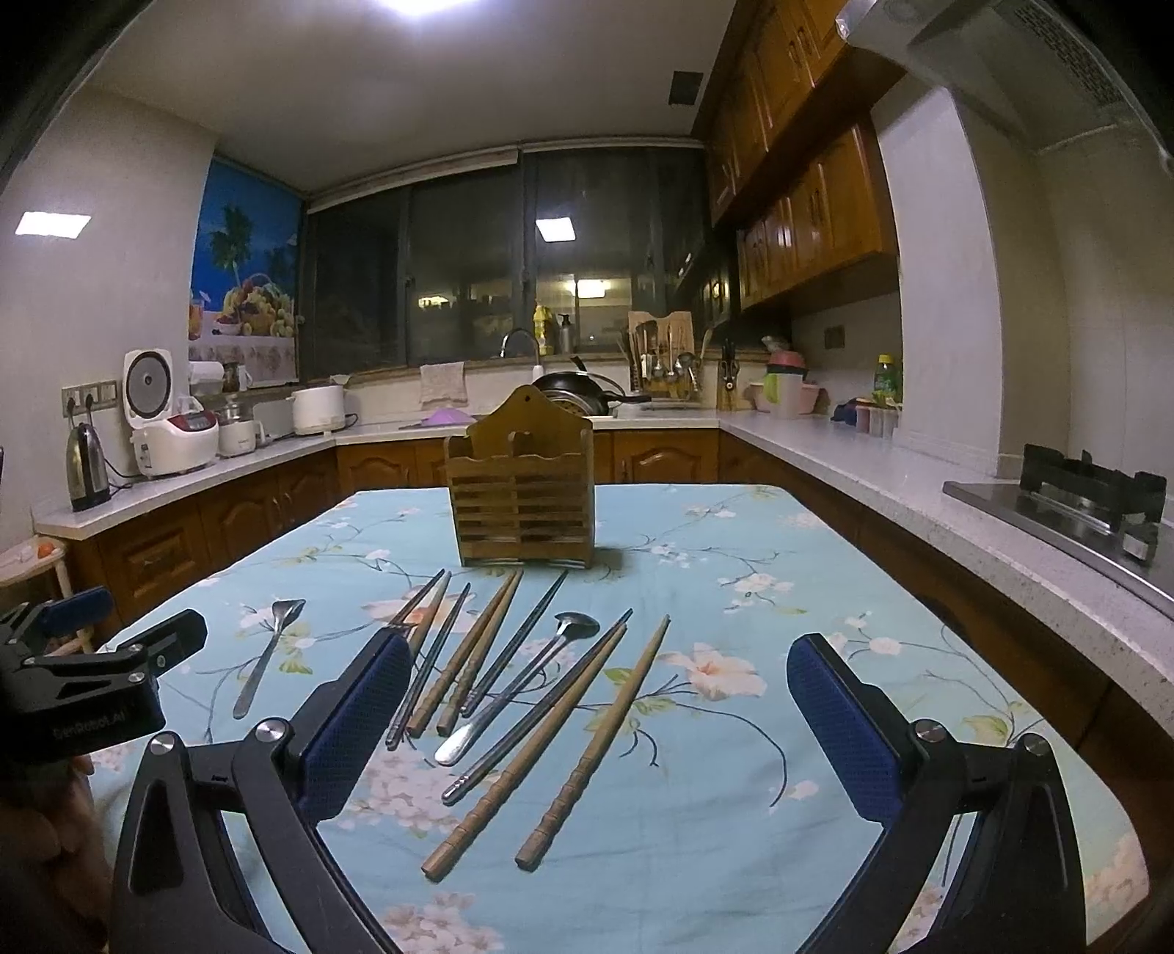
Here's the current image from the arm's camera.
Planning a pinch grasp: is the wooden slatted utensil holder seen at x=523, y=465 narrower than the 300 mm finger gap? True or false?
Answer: true
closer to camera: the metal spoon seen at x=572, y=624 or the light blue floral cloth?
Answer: the light blue floral cloth
